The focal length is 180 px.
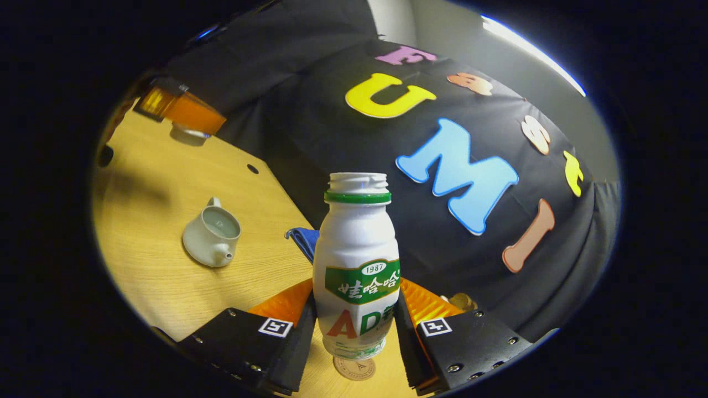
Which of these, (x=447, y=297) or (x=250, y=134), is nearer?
(x=447, y=297)

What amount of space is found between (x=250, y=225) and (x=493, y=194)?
2.193 ft

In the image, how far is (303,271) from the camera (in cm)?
36.4

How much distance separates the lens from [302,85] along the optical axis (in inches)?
26.24

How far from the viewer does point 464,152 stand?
460 millimetres

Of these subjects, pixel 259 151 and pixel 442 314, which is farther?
pixel 259 151

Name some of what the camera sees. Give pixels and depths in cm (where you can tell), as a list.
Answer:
- bottle [357,266]: 8.0 cm
- coaster [354,367]
- table [161,276]

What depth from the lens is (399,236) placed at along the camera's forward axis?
19.51 inches

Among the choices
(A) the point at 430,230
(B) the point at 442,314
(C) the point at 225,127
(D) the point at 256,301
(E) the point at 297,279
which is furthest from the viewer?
(C) the point at 225,127

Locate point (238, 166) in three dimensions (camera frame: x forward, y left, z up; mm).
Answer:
(545, 438, 159)

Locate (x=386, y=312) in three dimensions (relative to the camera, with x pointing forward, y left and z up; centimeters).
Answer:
(9.4, -2.0, -8.1)

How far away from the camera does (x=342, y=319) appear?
0.284 ft

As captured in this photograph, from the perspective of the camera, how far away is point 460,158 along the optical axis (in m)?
0.462

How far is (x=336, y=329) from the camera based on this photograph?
0.090 meters

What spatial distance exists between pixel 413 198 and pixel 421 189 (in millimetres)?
39

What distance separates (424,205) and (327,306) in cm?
45.2

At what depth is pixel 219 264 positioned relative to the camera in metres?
0.179

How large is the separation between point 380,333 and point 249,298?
20.2 centimetres
